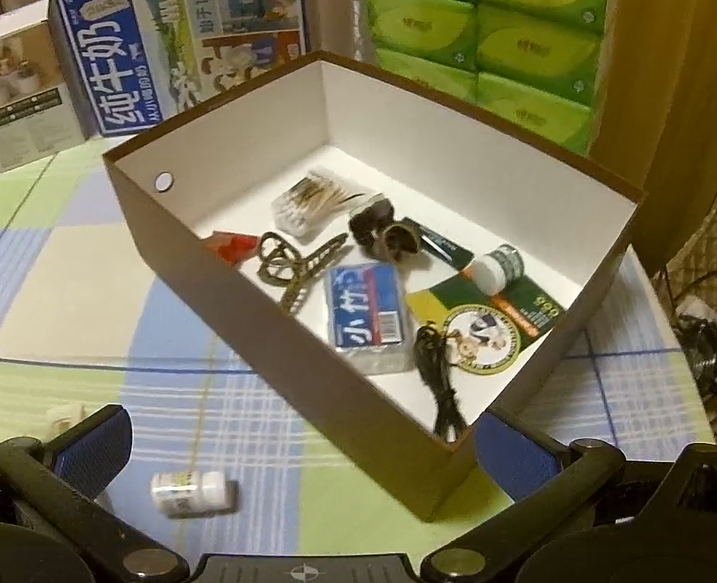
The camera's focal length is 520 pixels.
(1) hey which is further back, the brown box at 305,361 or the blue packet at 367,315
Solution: the blue packet
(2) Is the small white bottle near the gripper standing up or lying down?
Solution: Lying on its side
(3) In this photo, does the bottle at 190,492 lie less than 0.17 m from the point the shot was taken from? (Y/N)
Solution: N
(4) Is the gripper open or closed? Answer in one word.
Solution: Open
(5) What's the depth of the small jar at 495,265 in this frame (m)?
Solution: 0.408 m
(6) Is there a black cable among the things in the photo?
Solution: Yes, there is a bundled black cable.
